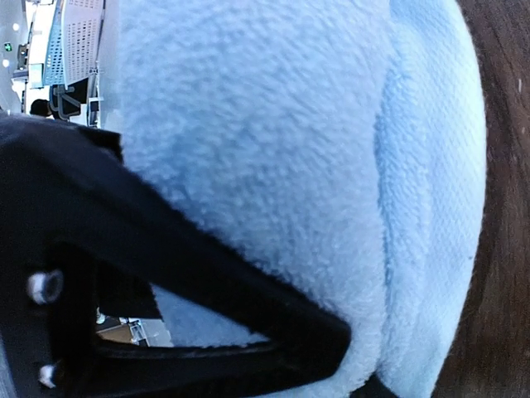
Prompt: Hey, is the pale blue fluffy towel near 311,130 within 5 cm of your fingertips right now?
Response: no

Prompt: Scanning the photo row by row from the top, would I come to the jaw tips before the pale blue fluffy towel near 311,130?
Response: no

